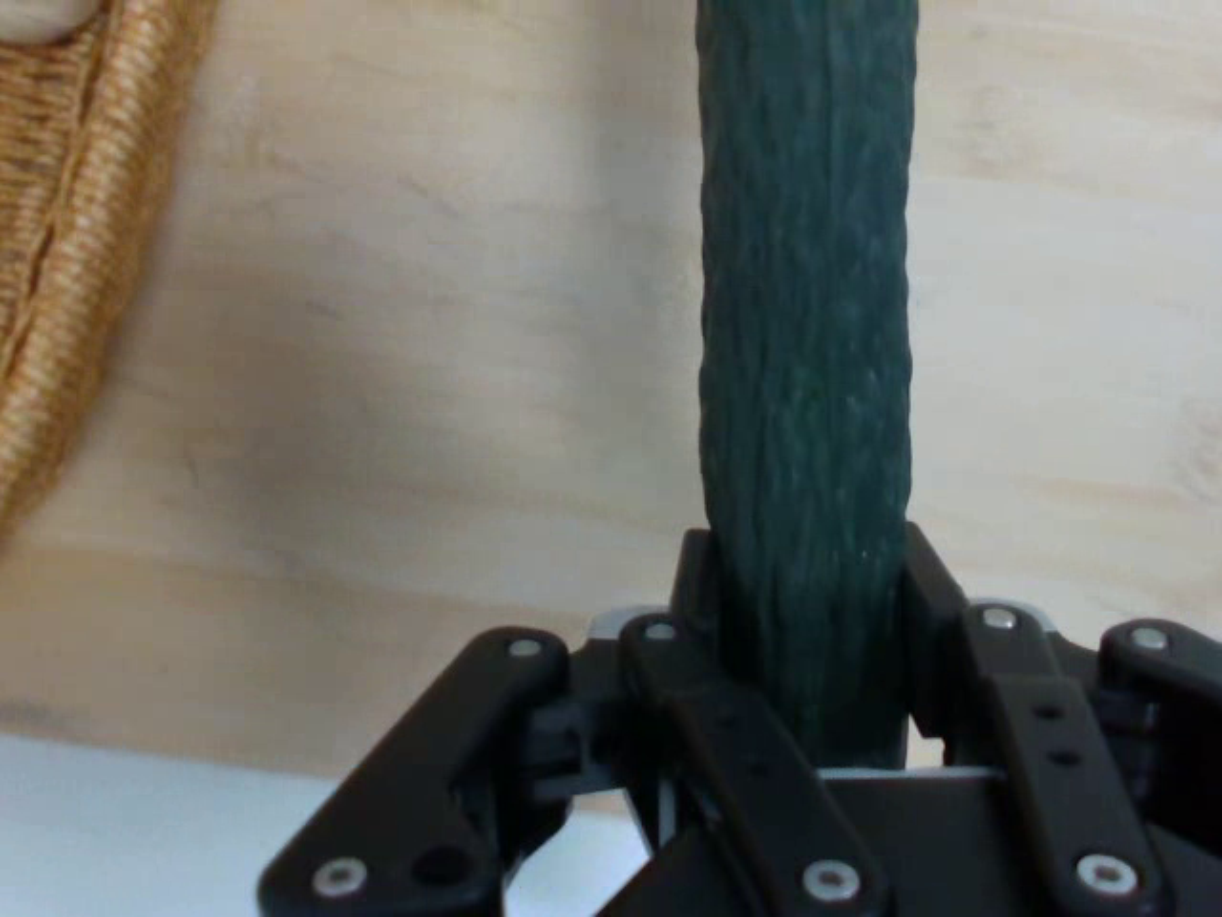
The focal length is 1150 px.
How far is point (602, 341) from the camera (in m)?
0.289
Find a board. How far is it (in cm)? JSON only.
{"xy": [384, 384], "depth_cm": 28.6}
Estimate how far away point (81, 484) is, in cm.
28.0
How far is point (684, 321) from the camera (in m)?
0.290
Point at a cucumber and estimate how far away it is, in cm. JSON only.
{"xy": [802, 344], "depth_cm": 16.9}
